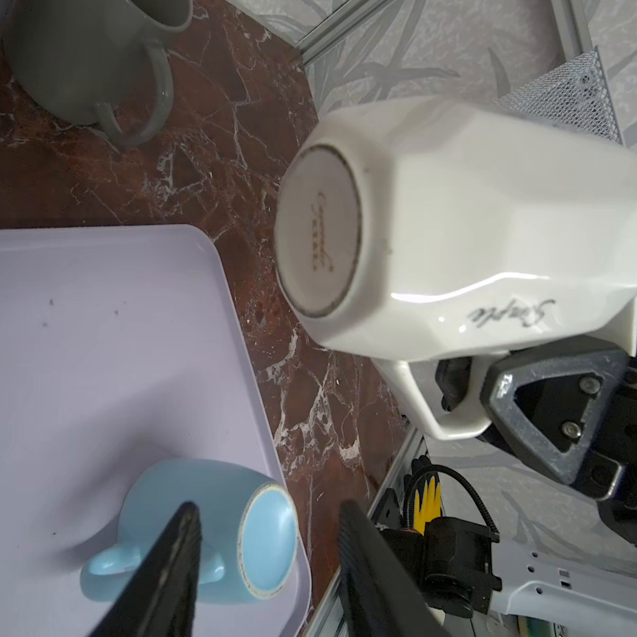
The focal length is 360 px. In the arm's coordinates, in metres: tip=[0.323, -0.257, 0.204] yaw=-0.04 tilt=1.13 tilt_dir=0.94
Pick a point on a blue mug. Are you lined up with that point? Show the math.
Blue mug: at (248, 511)
Spot straight below the gripper: (14, 499)
Offset right in the picture: about 0.088 m
Offset up in the picture: about -0.007 m
Picture right, in the arm's axes = (cos(yaw), sin(yaw)) = (cos(-0.04), sin(-0.04)) = (0.999, -0.040)
Picture up, in the arm's axes = (-sin(yaw), cos(yaw)) = (0.040, 0.999)
Move = offset right * picture right + offset up * picture up = 0.088 * (0.999, -0.040) + (-0.007) * (0.040, 0.999) = (0.088, -0.011) m
New position = tip + move = (0.323, -0.257) + (0.088, -0.011) = (0.411, -0.268) m
Distance to move = sqrt(0.088^2 + (-0.011)^2) = 0.089 m
Lined up (within 0.02 m)? 0.089 >= 0.02, so no
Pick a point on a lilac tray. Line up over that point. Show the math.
Lilac tray: at (11, 363)
Spot straight below the gripper: (14, 499)
Offset right in the picture: about -0.018 m
Offset up in the picture: about 0.071 m
Picture right, in the arm's axes = (cos(yaw), sin(yaw)) = (cos(-0.04), sin(-0.04)) = (0.999, -0.040)
Picture up, in the arm's axes = (-sin(yaw), cos(yaw)) = (0.040, 0.999)
Move = offset right * picture right + offset up * picture up = -0.018 * (0.999, -0.040) + 0.071 * (0.040, 0.999) = (-0.015, 0.072) m
New position = tip + move = (0.323, -0.257) + (-0.015, 0.072) = (0.308, -0.185) m
Distance to move = sqrt((-0.015)^2 + 0.072^2) = 0.074 m
Lined up before moving (within 0.02 m)? 0.074 >= 0.02, so no
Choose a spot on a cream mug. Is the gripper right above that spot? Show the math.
Cream mug: at (468, 224)
Spot straight below the gripper: (14, 499)
Offset right in the picture: about 0.001 m
Offset up in the picture: about 0.060 m
Picture right, in the arm's axes = (cos(yaw), sin(yaw)) = (cos(-0.04), sin(-0.04)) = (0.999, -0.040)
Picture up, in the arm's axes = (-sin(yaw), cos(yaw)) = (0.040, 0.999)
Move = offset right * picture right + offset up * picture up = 0.001 * (0.999, -0.040) + 0.060 * (0.040, 0.999) = (0.003, 0.060) m
New position = tip + move = (0.323, -0.257) + (0.003, 0.060) = (0.326, -0.197) m
Distance to move = sqrt(0.003^2 + 0.060^2) = 0.060 m
Lined up (within 0.02 m)? 0.060 >= 0.02, so no
